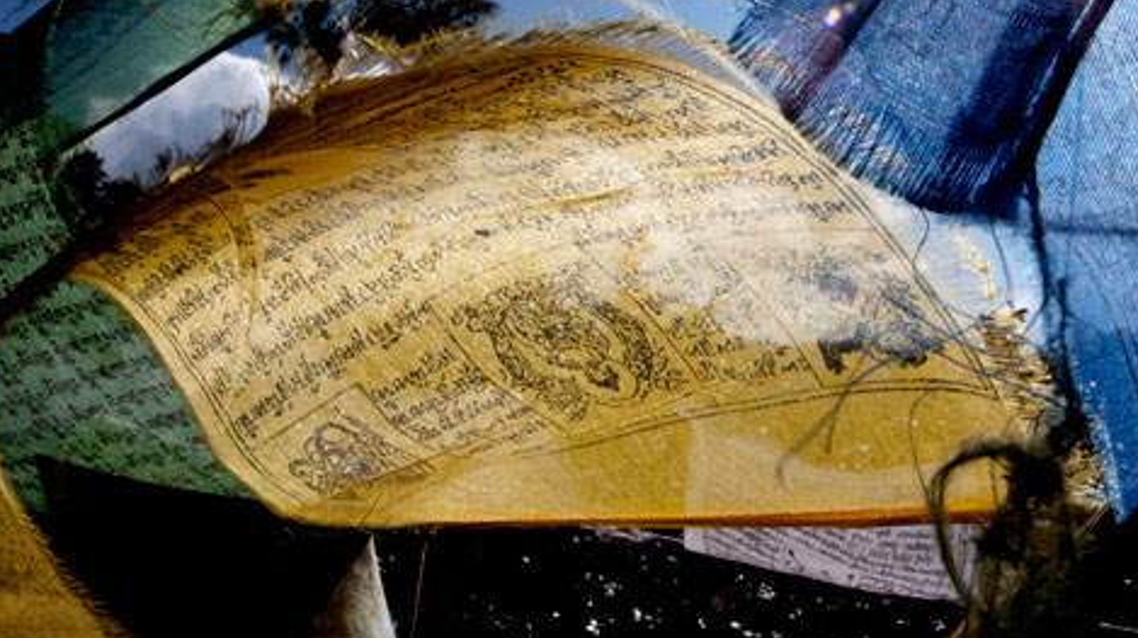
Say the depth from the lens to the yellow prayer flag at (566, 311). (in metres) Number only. 0.337
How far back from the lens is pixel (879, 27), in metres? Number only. 0.322
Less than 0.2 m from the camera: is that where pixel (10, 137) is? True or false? False
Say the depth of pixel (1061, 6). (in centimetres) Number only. 30.4
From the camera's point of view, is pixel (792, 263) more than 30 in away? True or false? False
